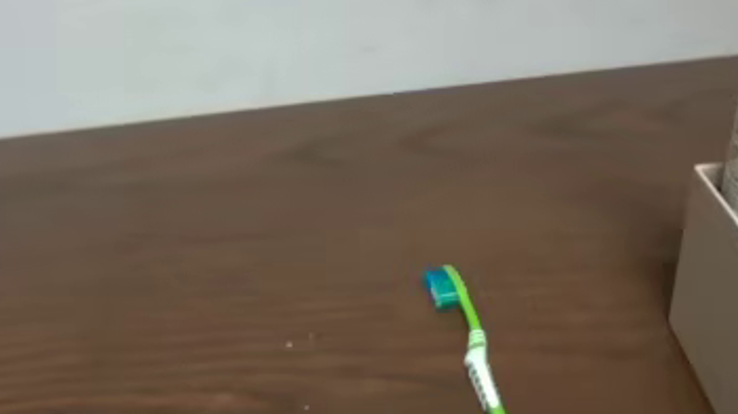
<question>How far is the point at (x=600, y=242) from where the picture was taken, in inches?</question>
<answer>About 16 inches.</answer>
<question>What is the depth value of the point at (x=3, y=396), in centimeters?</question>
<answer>The camera is 35 centimeters from the point at (x=3, y=396).</answer>
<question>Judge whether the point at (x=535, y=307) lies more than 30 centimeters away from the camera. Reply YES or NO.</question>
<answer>YES</answer>
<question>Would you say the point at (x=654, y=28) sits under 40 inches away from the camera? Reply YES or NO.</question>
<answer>YES</answer>
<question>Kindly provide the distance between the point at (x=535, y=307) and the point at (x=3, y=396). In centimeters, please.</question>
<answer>Roughly 28 centimeters in a straight line.</answer>
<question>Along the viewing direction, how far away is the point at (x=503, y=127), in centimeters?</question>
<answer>The depth is 55 centimeters.</answer>
